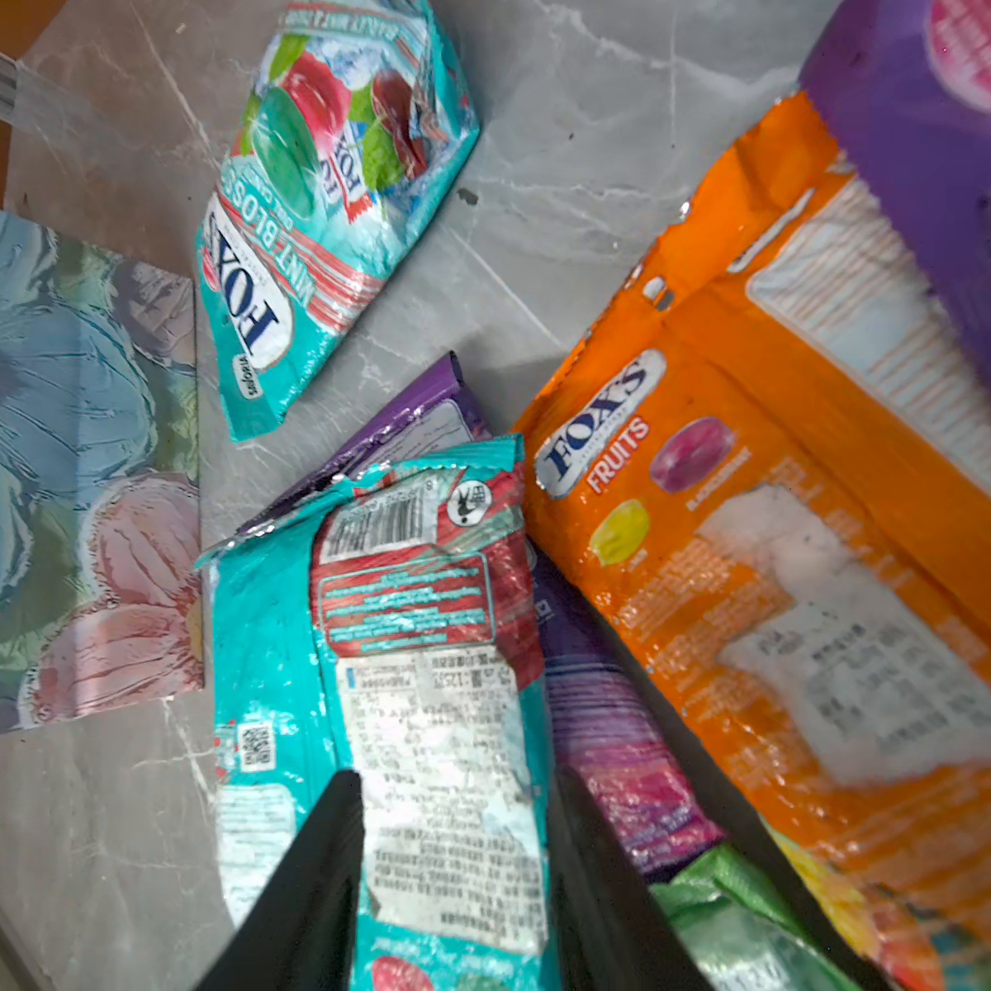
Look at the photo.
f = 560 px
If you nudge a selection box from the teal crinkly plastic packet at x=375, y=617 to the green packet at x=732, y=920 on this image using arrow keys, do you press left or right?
right
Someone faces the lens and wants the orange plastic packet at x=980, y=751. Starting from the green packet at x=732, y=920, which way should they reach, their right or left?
left
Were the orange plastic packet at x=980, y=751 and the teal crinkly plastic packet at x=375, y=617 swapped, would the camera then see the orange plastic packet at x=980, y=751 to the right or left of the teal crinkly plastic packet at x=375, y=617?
left
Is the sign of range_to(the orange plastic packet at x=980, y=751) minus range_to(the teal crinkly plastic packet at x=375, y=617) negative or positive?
negative
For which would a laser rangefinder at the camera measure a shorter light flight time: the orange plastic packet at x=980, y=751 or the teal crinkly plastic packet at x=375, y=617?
the orange plastic packet
